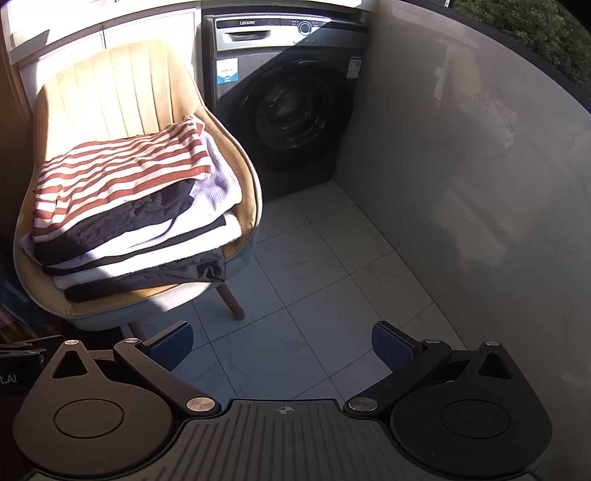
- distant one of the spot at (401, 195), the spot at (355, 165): spot at (355, 165)
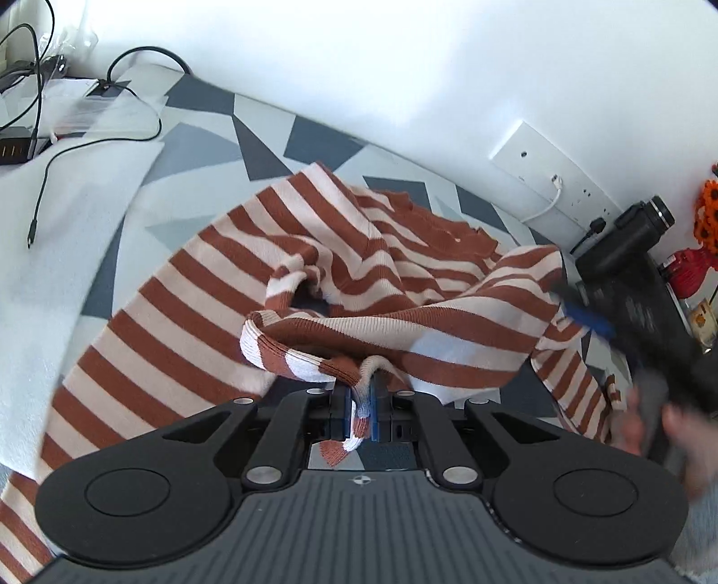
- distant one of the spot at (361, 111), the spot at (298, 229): spot at (361, 111)
